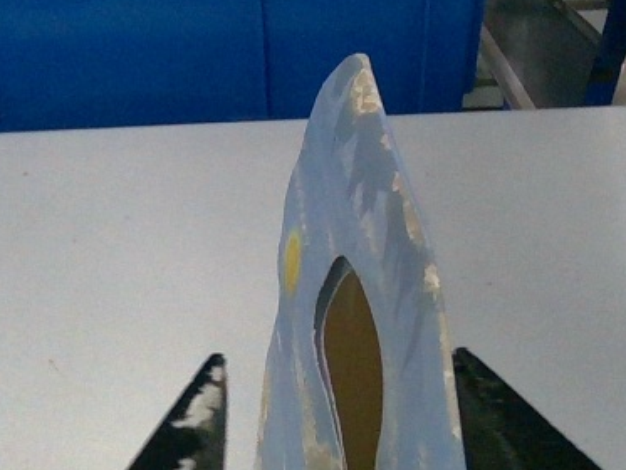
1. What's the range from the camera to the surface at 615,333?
26.6cm.
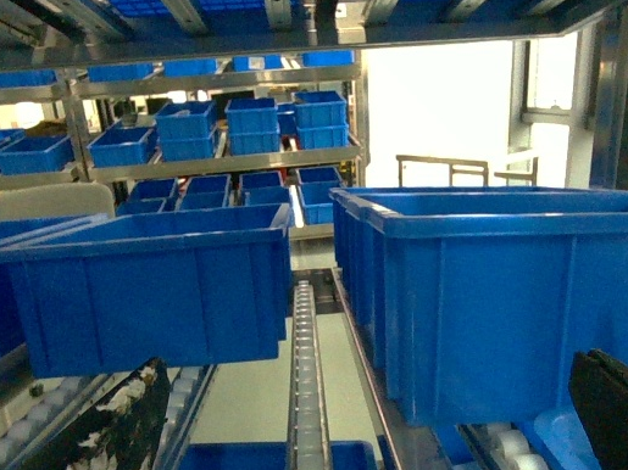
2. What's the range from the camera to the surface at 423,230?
35.2cm.
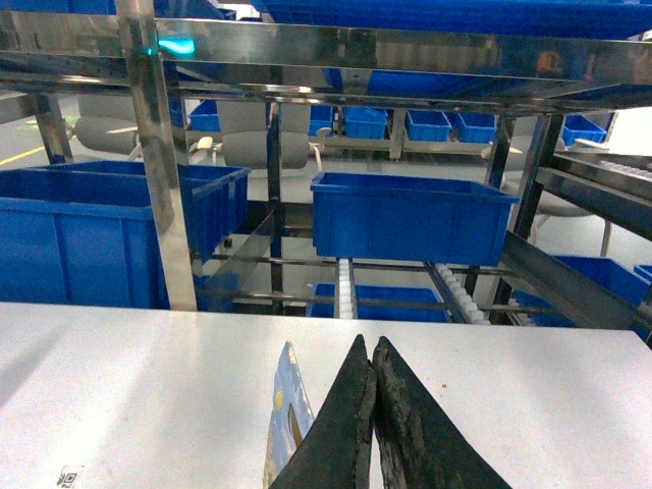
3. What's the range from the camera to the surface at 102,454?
37.0cm.
